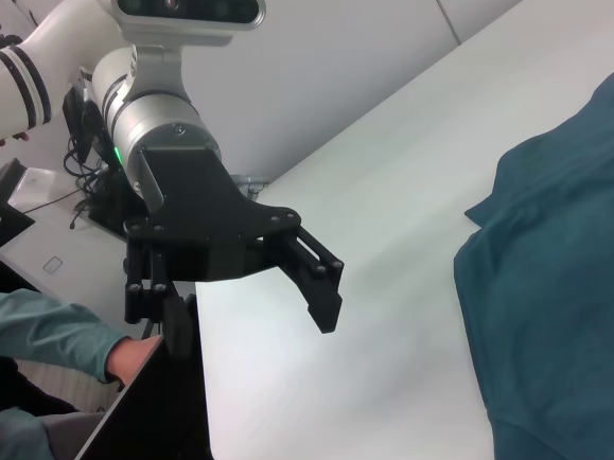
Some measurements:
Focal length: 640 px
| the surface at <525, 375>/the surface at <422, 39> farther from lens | The surface at <422, 39>. |
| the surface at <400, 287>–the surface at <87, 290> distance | 1521 mm. |
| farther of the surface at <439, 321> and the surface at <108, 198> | The surface at <108, 198>. |
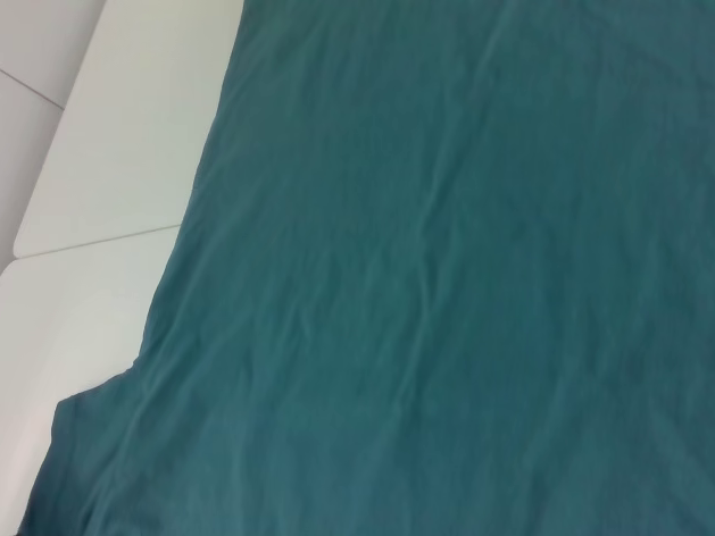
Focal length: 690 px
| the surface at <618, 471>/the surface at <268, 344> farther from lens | The surface at <268, 344>. |
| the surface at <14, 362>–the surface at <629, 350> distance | 589 mm. |
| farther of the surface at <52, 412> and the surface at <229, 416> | The surface at <52, 412>. |
